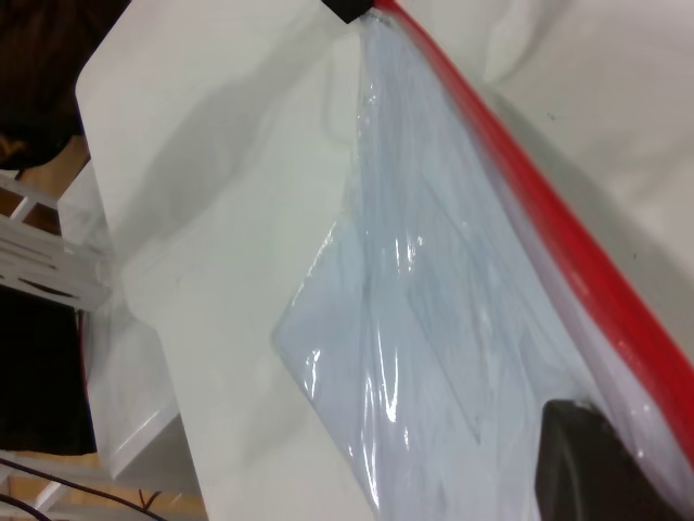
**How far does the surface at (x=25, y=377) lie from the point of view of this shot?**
Approximately 103.7 cm.

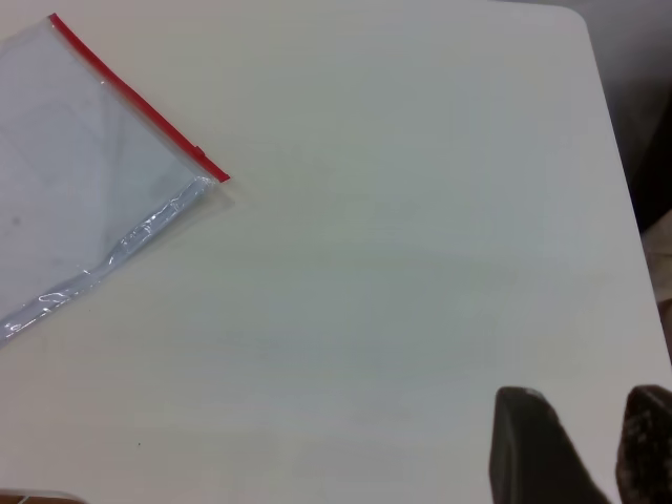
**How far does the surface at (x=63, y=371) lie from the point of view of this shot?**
Approximately 48.5 cm.

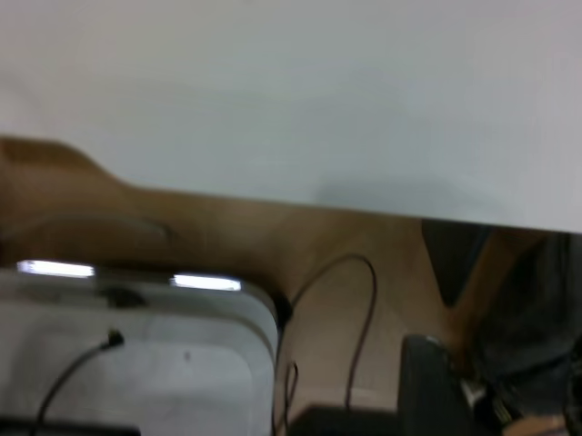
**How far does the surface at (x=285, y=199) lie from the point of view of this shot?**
Approximately 40.5 cm.

